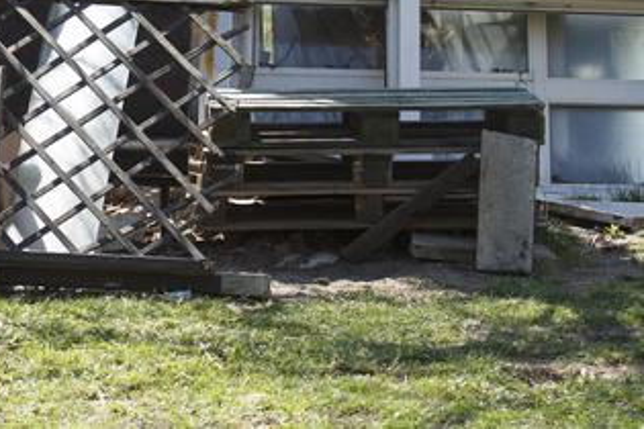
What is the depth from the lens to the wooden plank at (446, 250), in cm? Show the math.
Edges: (409, 244), (475, 250)
True size parallel to the image plane ≈ 31.7 cm
Size in the image = √((475 − 409)² + (250 − 244)²) = 66 px
Focal length ≈ 3660 px
Depth = focal length × true size / size in the image = 3660 × 31.7 / 66 = 1757.9 cm
